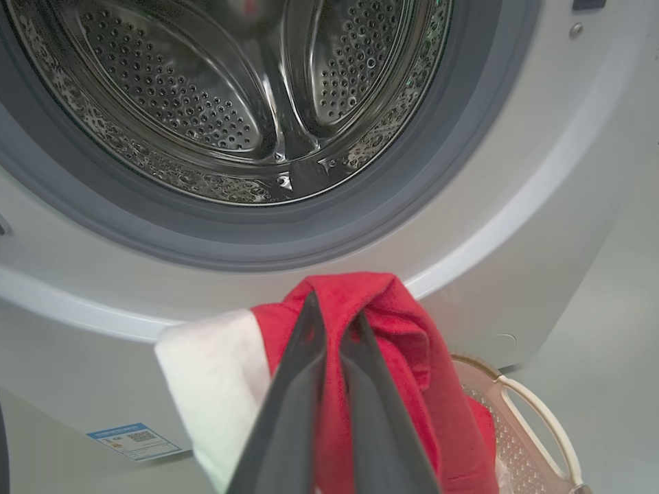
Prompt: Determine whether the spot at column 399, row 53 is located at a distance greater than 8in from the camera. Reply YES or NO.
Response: YES

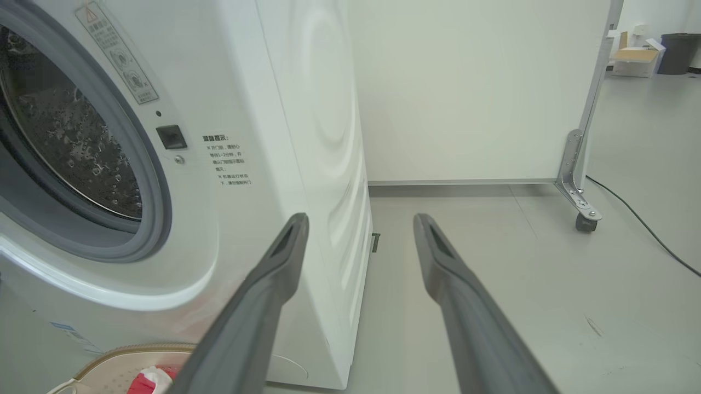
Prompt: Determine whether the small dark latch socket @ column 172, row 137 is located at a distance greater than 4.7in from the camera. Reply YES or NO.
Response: YES

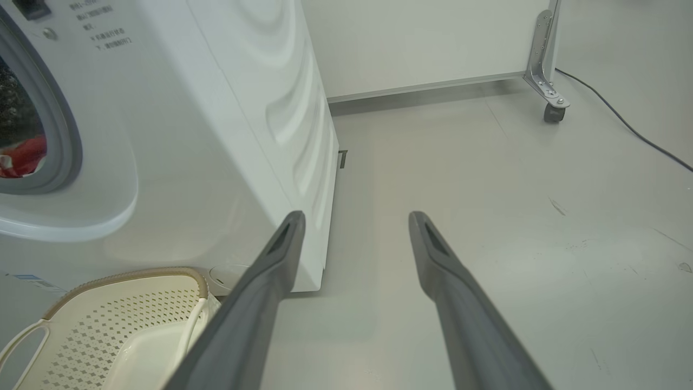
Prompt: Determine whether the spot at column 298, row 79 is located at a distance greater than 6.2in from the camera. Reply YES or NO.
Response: YES

